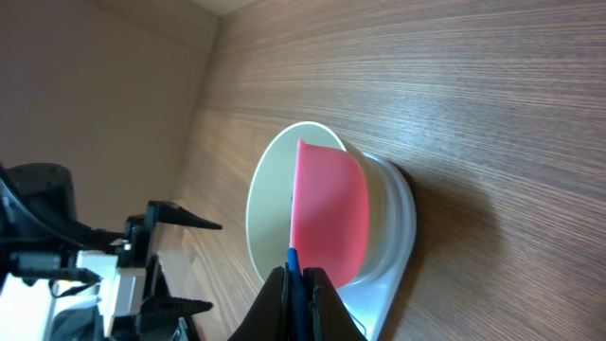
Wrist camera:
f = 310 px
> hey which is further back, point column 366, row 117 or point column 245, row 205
point column 245, row 205
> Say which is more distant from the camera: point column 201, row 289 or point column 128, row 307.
point column 201, row 289
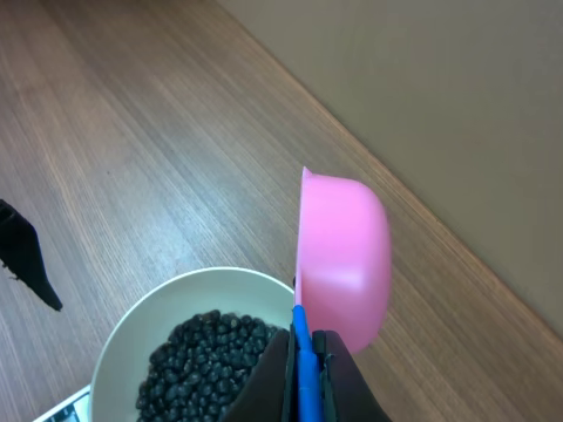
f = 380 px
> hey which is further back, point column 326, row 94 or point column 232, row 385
point column 326, row 94
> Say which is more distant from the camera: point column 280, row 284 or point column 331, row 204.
point column 280, row 284
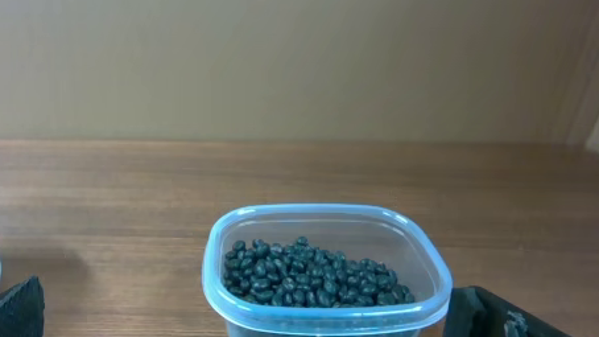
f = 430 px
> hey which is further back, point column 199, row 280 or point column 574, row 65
point column 574, row 65
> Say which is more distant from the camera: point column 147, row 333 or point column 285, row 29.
point column 285, row 29
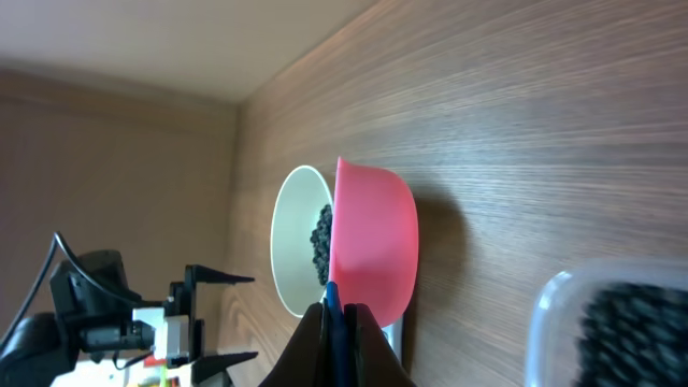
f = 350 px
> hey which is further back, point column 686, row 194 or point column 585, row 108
point column 585, row 108
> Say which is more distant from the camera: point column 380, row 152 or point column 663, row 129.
point column 380, row 152
